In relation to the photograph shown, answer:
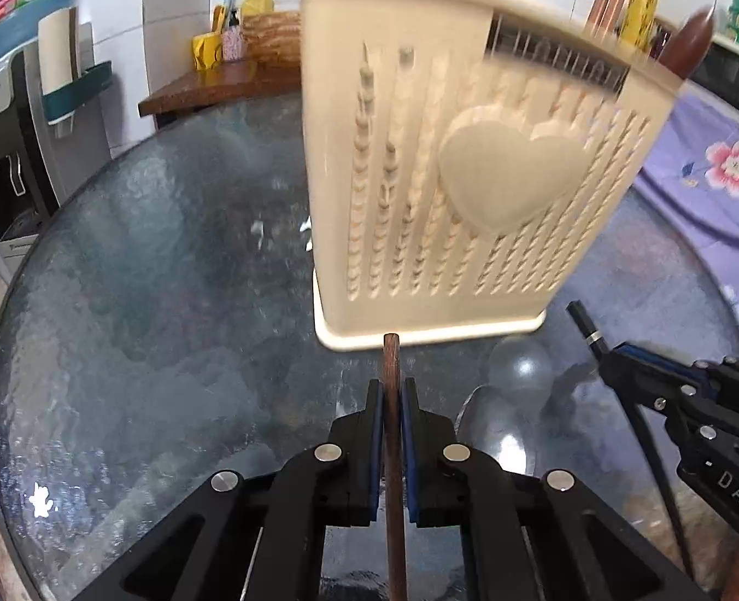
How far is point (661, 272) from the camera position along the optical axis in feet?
0.794

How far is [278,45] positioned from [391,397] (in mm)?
711

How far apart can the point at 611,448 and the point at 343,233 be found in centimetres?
17.5

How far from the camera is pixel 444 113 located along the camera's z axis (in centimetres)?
8.0

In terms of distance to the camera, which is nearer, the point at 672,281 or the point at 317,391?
the point at 317,391

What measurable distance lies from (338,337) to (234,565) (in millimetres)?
121

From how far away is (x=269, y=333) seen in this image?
172mm

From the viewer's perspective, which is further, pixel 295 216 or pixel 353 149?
pixel 295 216

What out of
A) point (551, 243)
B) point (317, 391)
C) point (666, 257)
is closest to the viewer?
point (551, 243)

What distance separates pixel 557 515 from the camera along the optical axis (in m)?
0.051

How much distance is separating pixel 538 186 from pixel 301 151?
272mm

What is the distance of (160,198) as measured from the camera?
25.3 cm

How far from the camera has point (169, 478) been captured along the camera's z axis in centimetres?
11.6

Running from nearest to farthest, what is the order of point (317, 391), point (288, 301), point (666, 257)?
point (317, 391), point (288, 301), point (666, 257)

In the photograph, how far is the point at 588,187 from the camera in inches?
4.09

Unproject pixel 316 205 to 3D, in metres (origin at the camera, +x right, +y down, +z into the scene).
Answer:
(-0.018, -0.031, 0.106)

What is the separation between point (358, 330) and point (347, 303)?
0.073 ft

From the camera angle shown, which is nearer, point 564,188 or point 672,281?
point 564,188

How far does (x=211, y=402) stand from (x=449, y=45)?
0.167 m

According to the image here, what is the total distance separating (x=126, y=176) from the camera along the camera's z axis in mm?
283

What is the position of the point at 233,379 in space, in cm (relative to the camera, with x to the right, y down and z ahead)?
(-6.7, 3.9, 15.3)

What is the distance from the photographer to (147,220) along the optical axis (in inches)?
9.11

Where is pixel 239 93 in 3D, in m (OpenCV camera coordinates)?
(-0.266, -0.409, 0.539)
